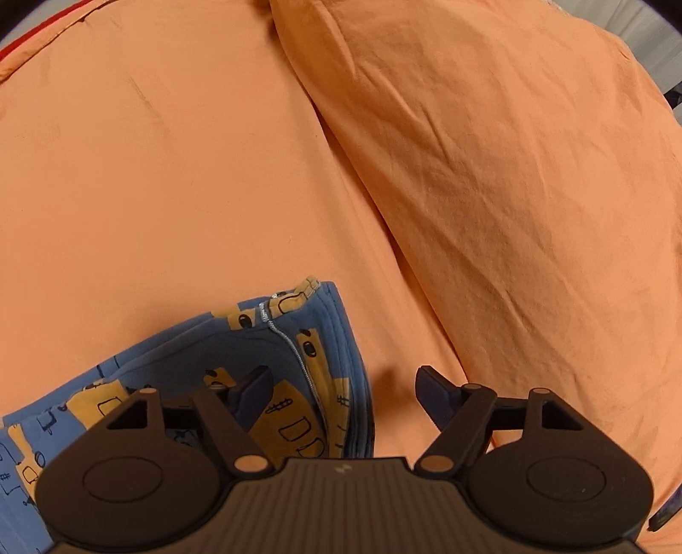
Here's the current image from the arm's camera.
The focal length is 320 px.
In terms of depth, which comes first from the camera: pixel (x=477, y=541) or pixel (x=430, y=398)? pixel (x=477, y=541)
What is the distance between the camera and pixel (x=473, y=155)? 14.5 centimetres
Let me check the distance from pixel (x=562, y=347) to pixel (x=605, y=246). 6.8 centimetres
What's the distance from my viewpoint to pixel (x=605, y=246)? 14.1 centimetres
Would pixel (x=96, y=260) be more than 9 centimetres from the camera in this shot? yes
If I drew a straight line from pixel (x=576, y=144) to pixel (x=477, y=541), how long would it be? 20.1 centimetres
